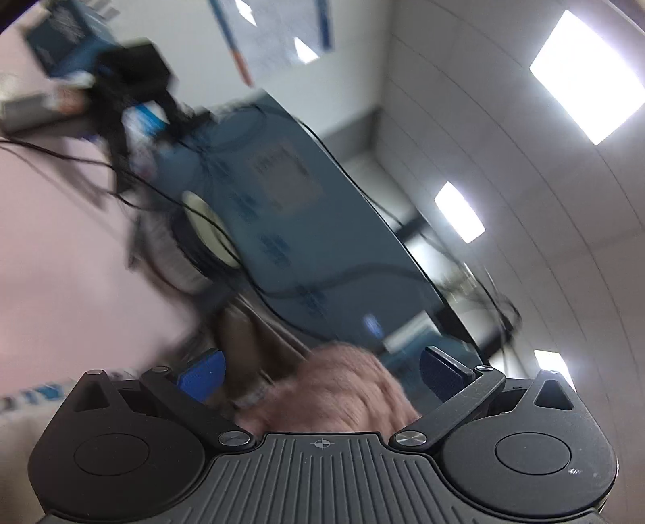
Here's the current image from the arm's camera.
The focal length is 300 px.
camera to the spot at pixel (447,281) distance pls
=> I'd say 44cm.
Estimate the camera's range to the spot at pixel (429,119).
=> Around 251cm.
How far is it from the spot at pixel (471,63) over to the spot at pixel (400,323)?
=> About 220cm, straight-line.
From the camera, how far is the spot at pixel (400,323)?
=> Maybe 37cm.
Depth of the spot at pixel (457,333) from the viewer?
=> The spot at pixel (457,333) sits about 42cm away.
